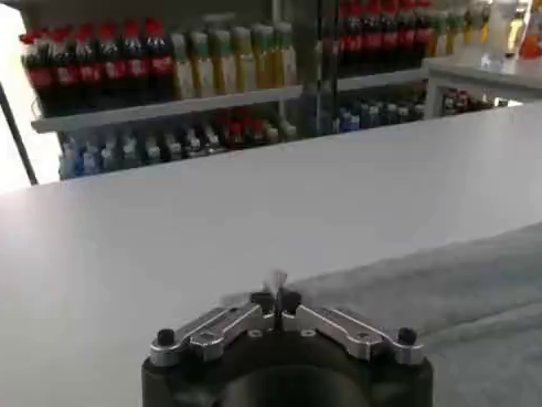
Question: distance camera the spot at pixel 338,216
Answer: 36.4 cm

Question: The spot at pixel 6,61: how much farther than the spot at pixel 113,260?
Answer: 111.6 cm

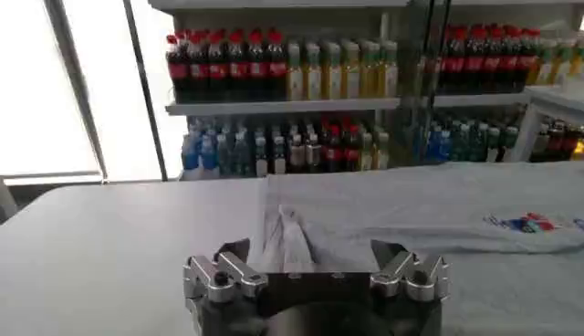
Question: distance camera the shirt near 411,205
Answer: 37.0 cm

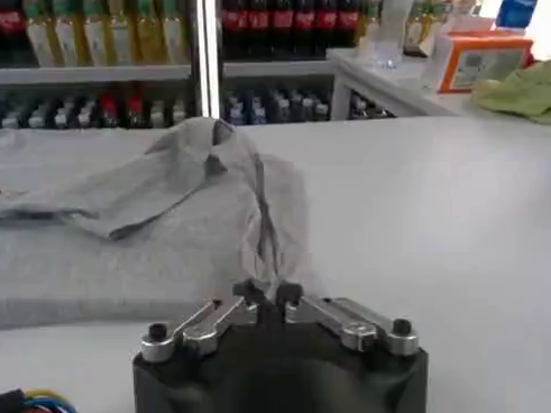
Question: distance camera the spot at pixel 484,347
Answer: 19.0 cm

